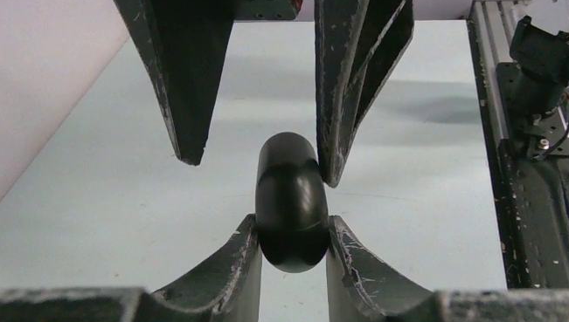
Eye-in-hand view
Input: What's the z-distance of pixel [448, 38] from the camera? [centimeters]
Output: 69.0 cm.
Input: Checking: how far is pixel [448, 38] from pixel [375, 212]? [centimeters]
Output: 41.0 cm.
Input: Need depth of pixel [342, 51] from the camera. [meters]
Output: 0.125 m.
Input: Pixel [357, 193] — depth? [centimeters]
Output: 49.6 cm.
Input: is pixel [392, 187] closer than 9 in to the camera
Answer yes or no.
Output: No.
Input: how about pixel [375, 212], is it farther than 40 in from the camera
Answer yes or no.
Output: No.
